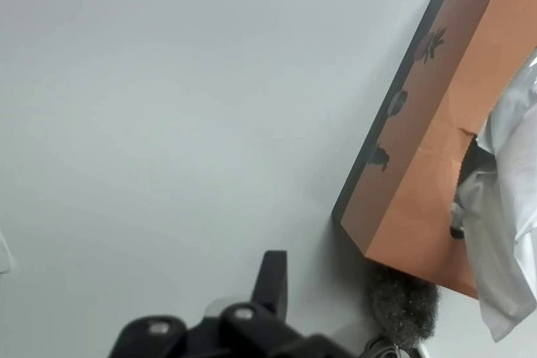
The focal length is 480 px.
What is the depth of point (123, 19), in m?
0.39
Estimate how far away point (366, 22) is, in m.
0.42
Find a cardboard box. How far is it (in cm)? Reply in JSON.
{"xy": [488, 21], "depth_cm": 31.2}
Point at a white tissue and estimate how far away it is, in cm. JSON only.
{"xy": [508, 190], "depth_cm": 29.2}
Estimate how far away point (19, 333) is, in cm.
43.8
